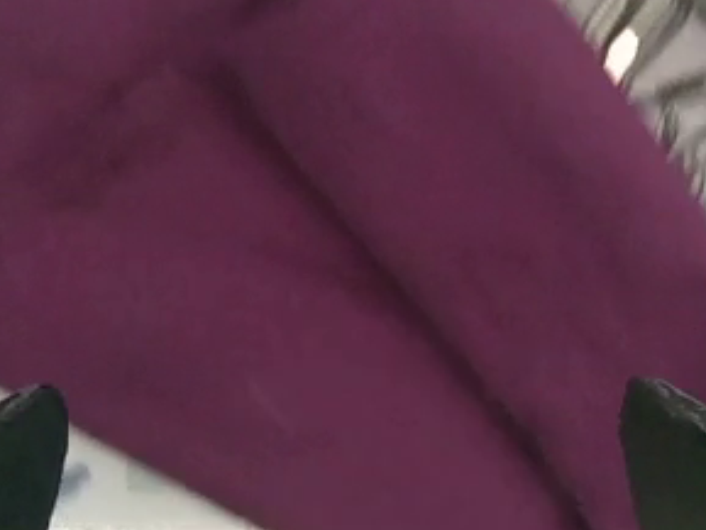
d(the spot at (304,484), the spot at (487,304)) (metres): 0.082
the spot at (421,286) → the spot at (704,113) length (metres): 0.152
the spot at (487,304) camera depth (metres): 0.278
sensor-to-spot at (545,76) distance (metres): 0.268
